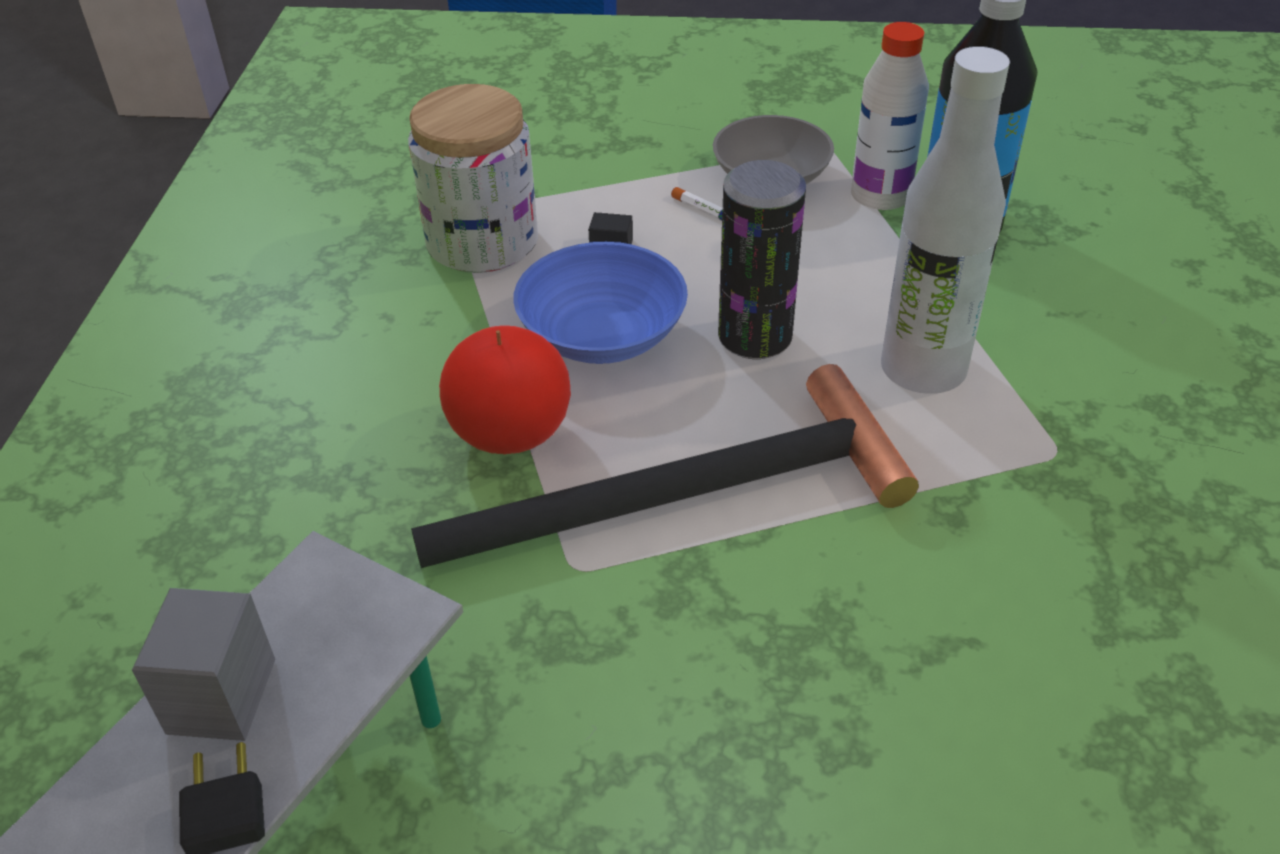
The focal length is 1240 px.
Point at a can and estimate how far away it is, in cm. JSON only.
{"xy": [760, 257], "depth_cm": 80.8}
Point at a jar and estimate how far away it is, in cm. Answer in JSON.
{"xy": [473, 177], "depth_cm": 88.6}
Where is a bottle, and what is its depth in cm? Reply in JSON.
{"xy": [949, 235], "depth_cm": 75.6}
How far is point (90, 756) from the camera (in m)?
0.573
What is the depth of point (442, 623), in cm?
62.3
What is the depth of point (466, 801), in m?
0.636
